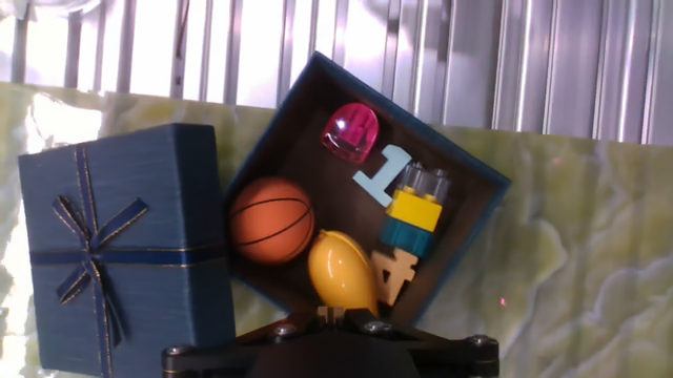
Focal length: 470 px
Question: Grasp planning: width of the orange basketball? Measure in centimeters. Digits only.
Answer: 5.5

Question: How much jaw opening does the yellow block require? Measure in centimeters. Digits only.
Answer: 1.9

Question: Depth estimate for the orange basketball, please. Measure in centimeters. Digits only.
Answer: 30.4

Question: I'd like to know the distance between the yellow-orange toy at column 340, row 269 and the orange basketball at column 271, row 224. Measure in centimeters. Digits only.
Answer: 6.0

